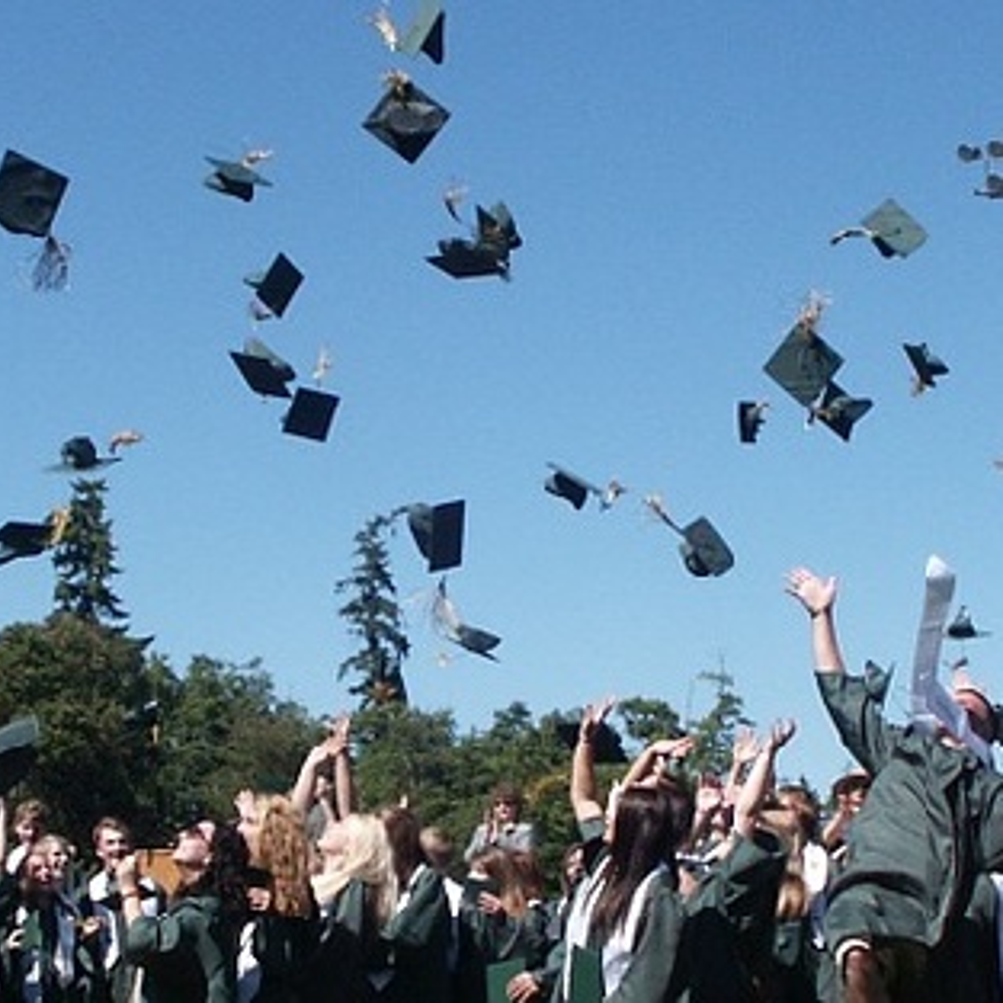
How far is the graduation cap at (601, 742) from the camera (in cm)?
1116.4
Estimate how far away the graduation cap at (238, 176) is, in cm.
1392.2
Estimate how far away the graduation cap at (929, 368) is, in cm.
1474.2
